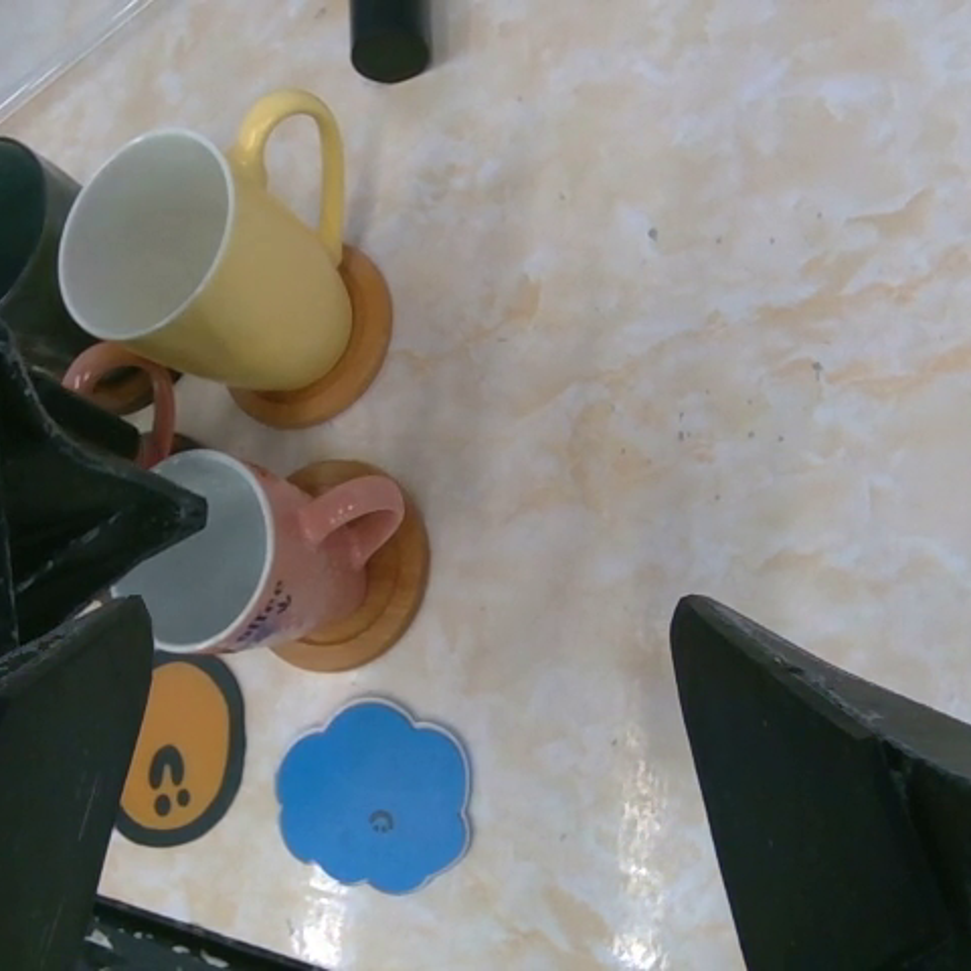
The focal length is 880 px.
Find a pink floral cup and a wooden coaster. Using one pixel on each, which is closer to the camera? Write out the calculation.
Pink floral cup: at (257, 581), depth ≈ 28.8 cm
Wooden coaster: at (359, 638), depth ≈ 36.0 cm
Compare the depths: 28.8 < 36.0
Closer: pink floral cup
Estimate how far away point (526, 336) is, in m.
0.361
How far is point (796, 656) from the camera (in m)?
0.112
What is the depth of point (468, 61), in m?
0.398
